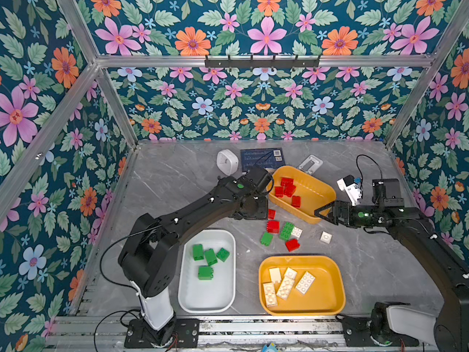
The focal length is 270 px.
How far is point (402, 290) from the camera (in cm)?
83.1
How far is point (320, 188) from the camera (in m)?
1.010
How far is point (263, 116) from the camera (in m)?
1.156
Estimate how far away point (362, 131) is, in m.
1.222
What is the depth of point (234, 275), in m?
0.795
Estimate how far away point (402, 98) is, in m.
1.088
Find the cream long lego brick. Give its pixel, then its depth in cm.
(270, 292), 81.3 cm
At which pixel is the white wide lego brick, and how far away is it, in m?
(306, 281), 0.822 m
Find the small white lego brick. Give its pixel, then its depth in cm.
(276, 275), 84.0 cm
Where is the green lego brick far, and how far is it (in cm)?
(223, 254), 87.8 cm
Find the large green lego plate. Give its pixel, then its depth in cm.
(288, 227), 94.2 cm
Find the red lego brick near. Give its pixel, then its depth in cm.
(292, 245), 91.1 cm
